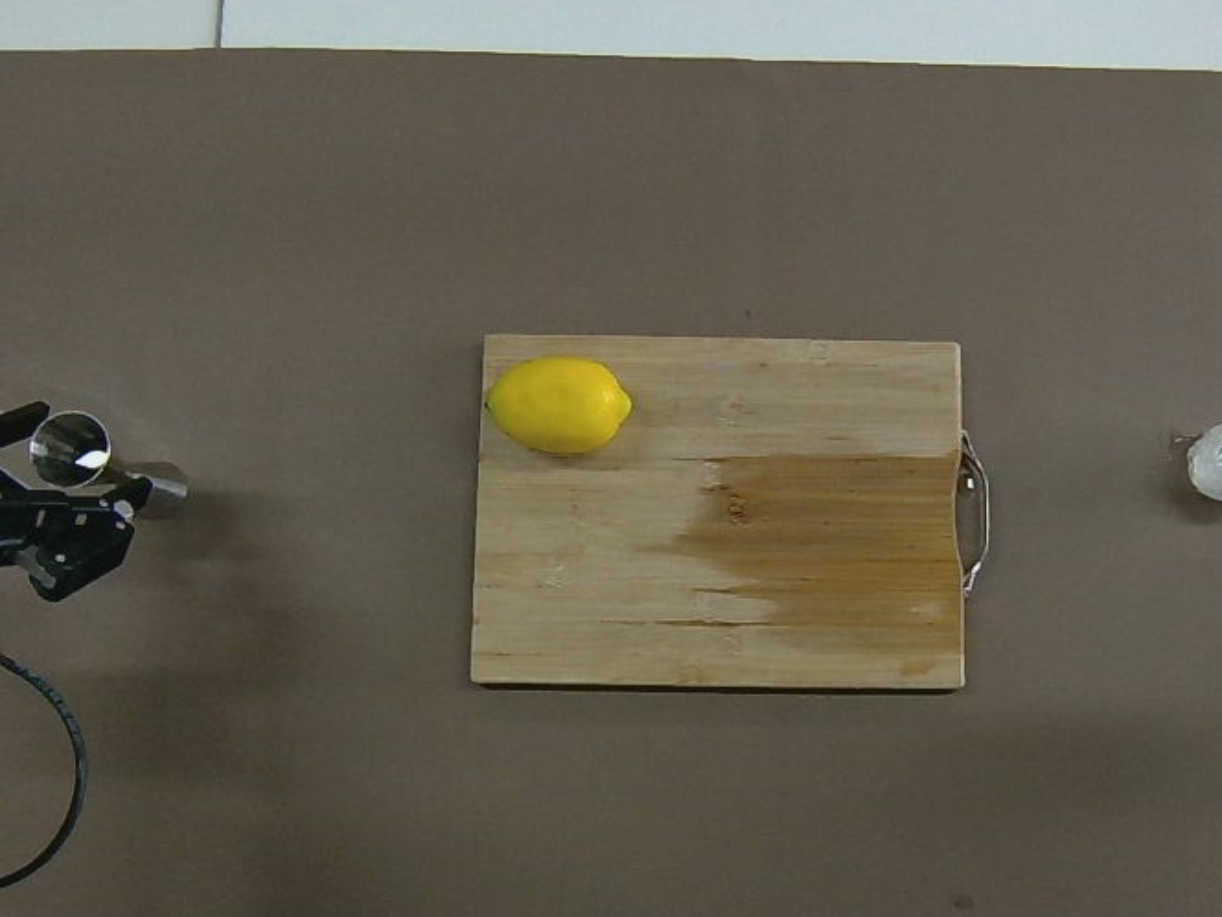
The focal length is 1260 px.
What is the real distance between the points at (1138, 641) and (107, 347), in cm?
75.4
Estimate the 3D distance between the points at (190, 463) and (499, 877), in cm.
36.2
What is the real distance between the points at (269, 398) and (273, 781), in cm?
26.7
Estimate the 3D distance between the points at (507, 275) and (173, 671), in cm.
35.7
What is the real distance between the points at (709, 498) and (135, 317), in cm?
42.9
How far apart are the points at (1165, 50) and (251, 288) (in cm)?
69.2
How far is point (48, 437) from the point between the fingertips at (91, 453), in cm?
2.5
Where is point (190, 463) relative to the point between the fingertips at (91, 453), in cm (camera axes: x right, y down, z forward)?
1.9, -0.1, 9.9
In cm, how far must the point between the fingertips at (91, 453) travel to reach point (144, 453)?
10.1
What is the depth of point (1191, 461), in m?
0.872
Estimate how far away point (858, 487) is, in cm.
86.9
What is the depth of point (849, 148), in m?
0.926
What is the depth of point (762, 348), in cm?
88.7
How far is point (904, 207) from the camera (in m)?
0.925
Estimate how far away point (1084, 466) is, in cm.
89.3
